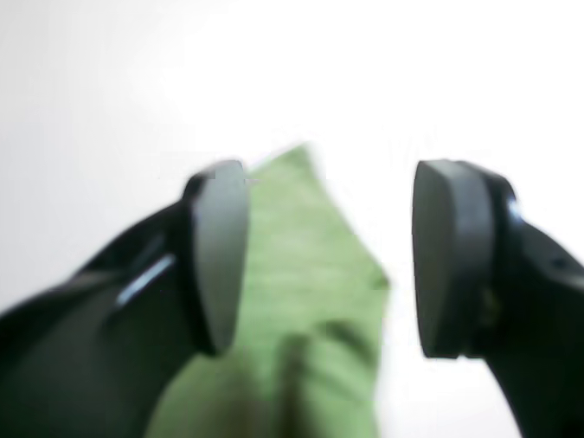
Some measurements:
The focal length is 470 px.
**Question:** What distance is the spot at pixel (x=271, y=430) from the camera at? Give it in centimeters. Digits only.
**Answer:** 18.1

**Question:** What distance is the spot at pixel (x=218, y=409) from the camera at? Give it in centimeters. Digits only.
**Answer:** 18.2

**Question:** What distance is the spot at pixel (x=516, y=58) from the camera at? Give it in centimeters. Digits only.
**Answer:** 27.7

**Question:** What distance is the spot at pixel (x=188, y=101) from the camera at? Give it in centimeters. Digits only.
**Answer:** 23.7

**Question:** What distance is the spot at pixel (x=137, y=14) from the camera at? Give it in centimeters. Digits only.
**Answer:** 25.5

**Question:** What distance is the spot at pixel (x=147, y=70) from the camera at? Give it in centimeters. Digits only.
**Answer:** 24.1

